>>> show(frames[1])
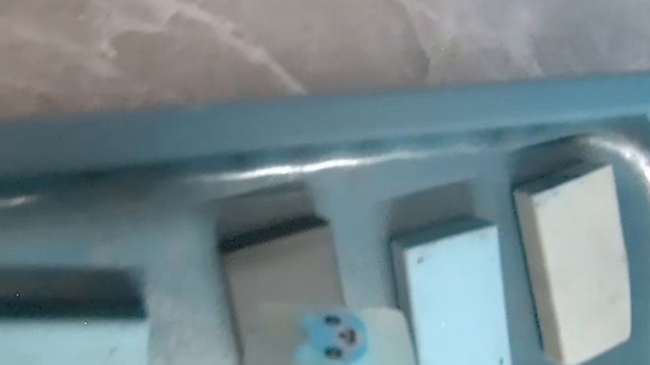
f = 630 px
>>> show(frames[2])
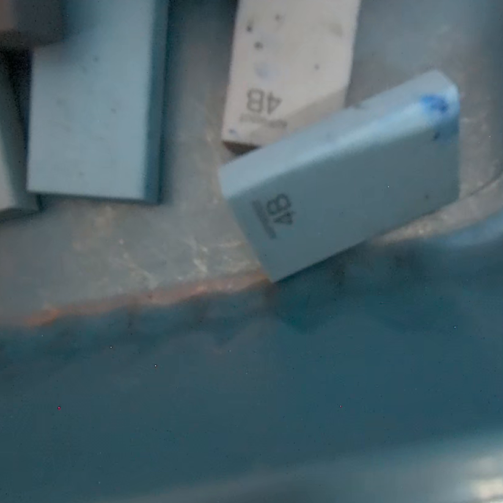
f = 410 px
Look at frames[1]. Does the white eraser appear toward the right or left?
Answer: right
